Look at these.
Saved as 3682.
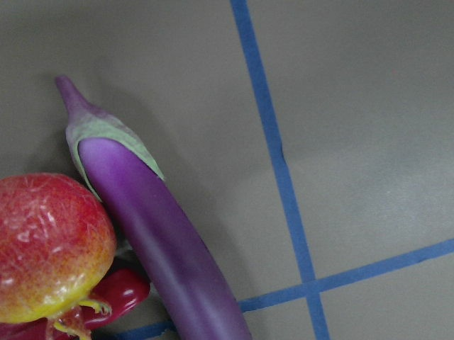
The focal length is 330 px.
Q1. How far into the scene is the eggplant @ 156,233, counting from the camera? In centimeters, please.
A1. 18.2

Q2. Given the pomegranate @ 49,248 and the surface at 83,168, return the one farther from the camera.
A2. surface at 83,168

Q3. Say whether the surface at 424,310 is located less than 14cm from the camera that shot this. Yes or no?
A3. no

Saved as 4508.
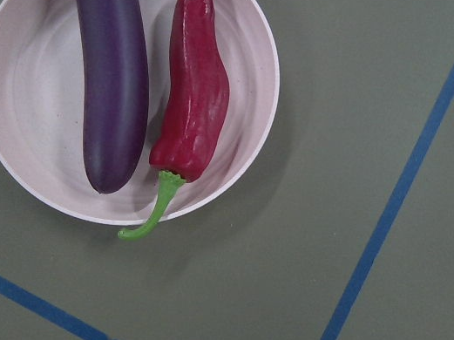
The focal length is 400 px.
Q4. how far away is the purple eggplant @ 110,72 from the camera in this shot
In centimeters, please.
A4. 25.2

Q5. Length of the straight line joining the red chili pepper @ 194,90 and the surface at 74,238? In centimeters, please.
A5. 13.4

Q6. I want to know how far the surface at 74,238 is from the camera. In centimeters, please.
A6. 28.8

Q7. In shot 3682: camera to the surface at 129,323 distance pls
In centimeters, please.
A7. 22.3

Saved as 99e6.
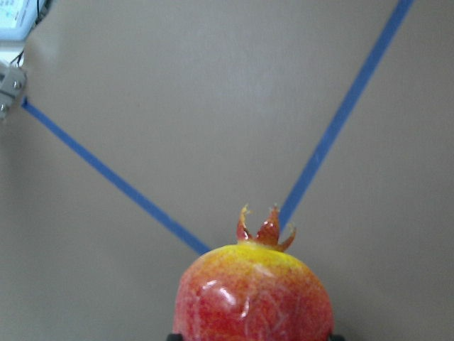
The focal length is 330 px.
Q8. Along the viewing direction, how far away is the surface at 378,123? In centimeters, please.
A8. 25.2

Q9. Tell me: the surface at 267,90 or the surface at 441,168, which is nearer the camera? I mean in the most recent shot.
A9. surface at 441,168

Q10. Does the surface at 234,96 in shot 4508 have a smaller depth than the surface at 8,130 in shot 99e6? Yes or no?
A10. yes

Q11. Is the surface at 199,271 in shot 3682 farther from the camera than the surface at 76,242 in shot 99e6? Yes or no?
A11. no

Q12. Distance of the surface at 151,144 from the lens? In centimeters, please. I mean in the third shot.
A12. 33.0

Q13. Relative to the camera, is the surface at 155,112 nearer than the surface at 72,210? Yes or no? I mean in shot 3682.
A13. no

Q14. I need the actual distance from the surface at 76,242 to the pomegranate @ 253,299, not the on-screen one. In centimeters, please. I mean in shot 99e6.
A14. 26.3

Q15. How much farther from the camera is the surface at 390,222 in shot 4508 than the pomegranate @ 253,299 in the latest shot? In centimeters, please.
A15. 16.2

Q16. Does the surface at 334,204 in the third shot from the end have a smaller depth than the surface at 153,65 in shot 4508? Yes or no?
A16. yes

